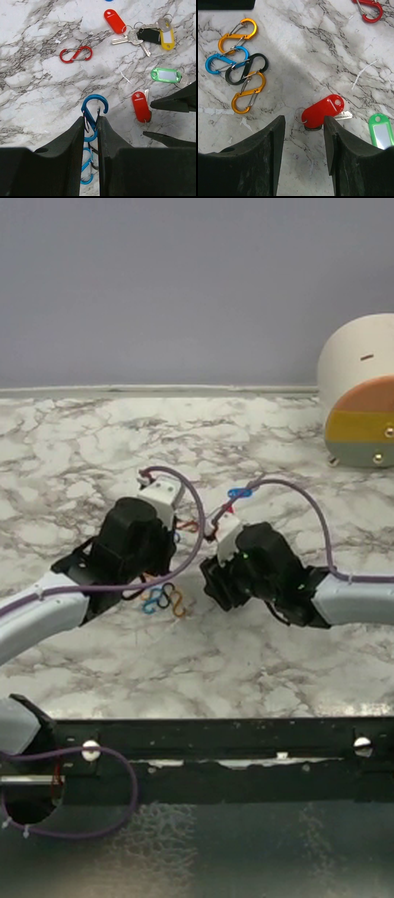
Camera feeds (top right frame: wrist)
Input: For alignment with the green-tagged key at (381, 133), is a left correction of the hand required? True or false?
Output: False
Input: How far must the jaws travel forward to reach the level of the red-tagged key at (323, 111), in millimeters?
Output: 16 millimeters
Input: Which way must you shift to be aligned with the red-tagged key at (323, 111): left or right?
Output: Right
